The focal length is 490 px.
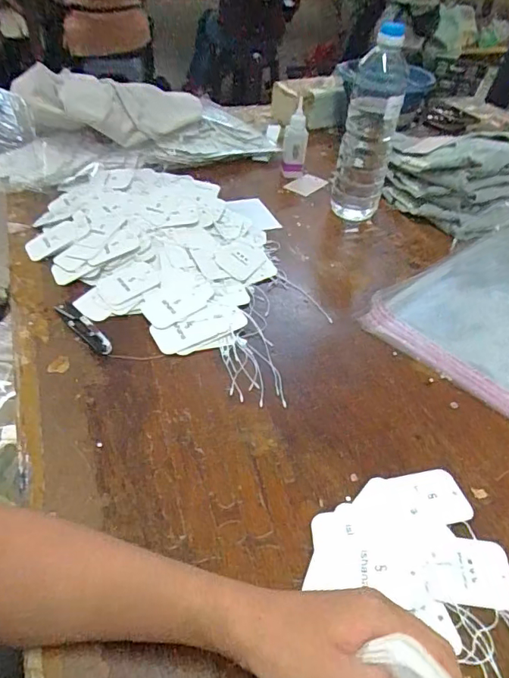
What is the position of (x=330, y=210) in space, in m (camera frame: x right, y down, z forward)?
(0.128, -0.216, 0.829)

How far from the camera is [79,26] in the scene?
1916 millimetres

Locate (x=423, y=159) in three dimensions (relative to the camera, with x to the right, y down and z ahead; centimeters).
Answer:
(27.2, -29.0, 79.4)

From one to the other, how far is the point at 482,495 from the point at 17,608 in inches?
14.81

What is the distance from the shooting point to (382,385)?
53.4 cm

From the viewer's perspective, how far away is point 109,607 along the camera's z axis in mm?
302

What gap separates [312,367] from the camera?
0.549m

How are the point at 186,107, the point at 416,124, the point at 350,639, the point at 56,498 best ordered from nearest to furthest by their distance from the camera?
the point at 350,639 < the point at 56,498 < the point at 186,107 < the point at 416,124

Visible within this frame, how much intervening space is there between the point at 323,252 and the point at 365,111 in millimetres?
207

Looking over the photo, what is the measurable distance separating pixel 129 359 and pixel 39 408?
103 millimetres

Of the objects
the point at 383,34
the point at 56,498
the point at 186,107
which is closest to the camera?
the point at 56,498

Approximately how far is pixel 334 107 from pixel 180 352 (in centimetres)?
73.8

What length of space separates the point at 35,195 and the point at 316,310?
47.4 cm

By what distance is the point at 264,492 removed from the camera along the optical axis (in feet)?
1.398

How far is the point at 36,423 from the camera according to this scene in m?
0.457

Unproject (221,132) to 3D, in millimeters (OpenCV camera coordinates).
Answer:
(-60, -380, 901)

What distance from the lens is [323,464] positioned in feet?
1.489

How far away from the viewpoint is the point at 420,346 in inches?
22.74

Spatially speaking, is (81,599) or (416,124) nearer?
(81,599)

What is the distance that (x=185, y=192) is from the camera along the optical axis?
732mm

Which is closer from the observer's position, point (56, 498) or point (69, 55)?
point (56, 498)

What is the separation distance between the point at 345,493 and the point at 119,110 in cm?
70.4

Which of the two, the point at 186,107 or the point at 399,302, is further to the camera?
the point at 186,107
